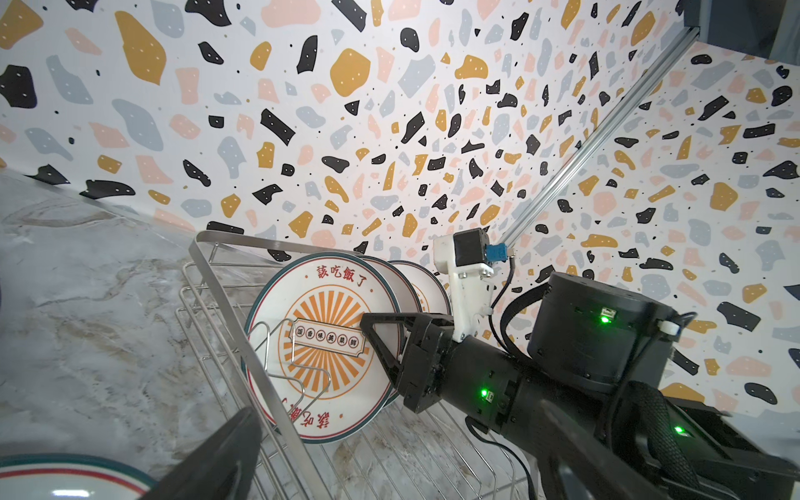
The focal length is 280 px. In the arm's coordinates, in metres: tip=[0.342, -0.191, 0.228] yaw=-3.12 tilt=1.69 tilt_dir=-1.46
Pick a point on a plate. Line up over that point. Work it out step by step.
Plate: pixel (329, 287)
Where the gripper would land: below the image
Error right in the image ≈ -0.028 m
Error up in the image ≈ 0.224 m
Image right, in the arm's axes = (cos(yaw), sin(yaw)) = (cos(-3.12), sin(-3.12)) = (-1.000, -0.022)
Image up, in the arm's axes = (-sin(yaw), cos(yaw)) = (0.022, -1.000)
Move = error right * image right + error up * image up = -0.028 * (-1.000, -0.022) + 0.224 * (0.022, -1.000) = (0.033, -0.223) m
Goal = tip + move = (0.342, -0.191) + (0.033, -0.223) = (0.375, -0.414) m
Distance to move = sqrt(0.033^2 + (-0.223)^2) = 0.225 m
Already lined up (within 0.02 m)? 0.225 >= 0.02, so no
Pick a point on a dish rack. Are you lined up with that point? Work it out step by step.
Dish rack: pixel (412, 455)
Where the gripper would land: below the image
Error right in the image ≈ 0.199 m
Error up in the image ≈ 0.224 m
Image right, in the arm's axes = (cos(yaw), sin(yaw)) = (cos(-3.12), sin(-3.12)) = (-1.000, -0.022)
Image up, in the arm's axes = (-sin(yaw), cos(yaw)) = (0.022, -1.000)
Move = error right * image right + error up * image up = 0.199 * (-1.000, -0.022) + 0.224 * (0.022, -1.000) = (-0.194, -0.228) m
Goal = tip + move = (0.342, -0.191) + (-0.194, -0.228) = (0.148, -0.419) m
Distance to move = sqrt((-0.194)^2 + (-0.228)^2) = 0.299 m
Lined up (within 0.02 m)? 0.299 >= 0.02, so no
